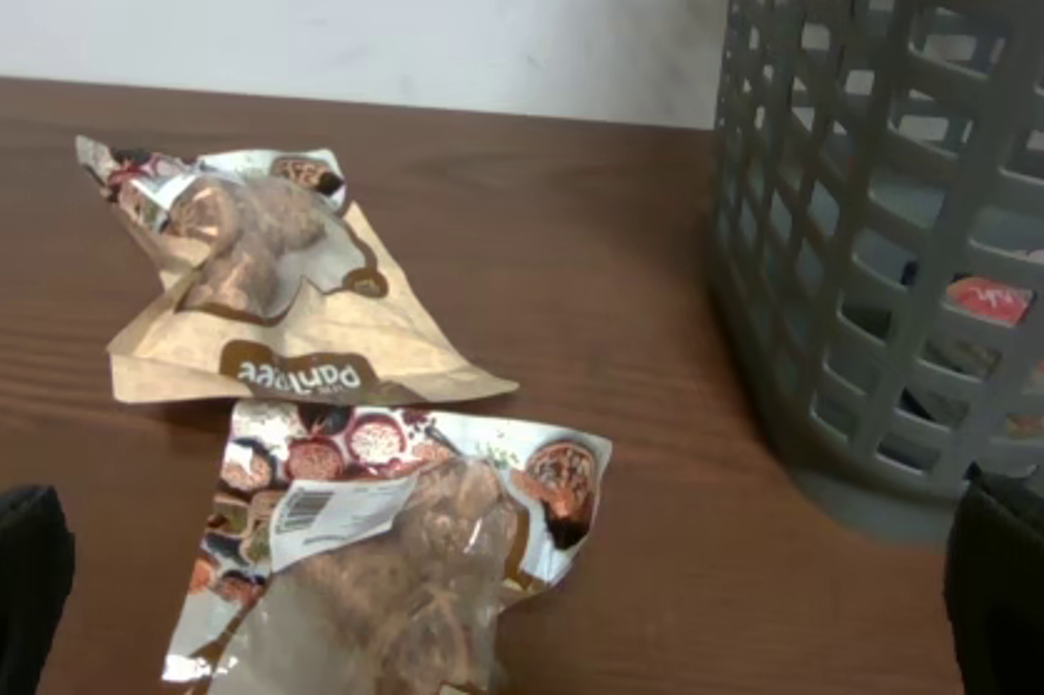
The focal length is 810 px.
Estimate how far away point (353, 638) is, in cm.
23.3
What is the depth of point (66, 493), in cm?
29.7
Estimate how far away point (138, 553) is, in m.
0.28
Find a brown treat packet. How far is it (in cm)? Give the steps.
Pixel: (415, 518)
Edges: (204, 545), (568, 569)
Span in the image = sqrt((568 - 204)^2 + (569 - 545)^2) = 365 px
Actual span ≈ 12.0 cm
Depth = focal length * actual span / span in the image = 810 * 12.0 / 365 = 26.6 cm
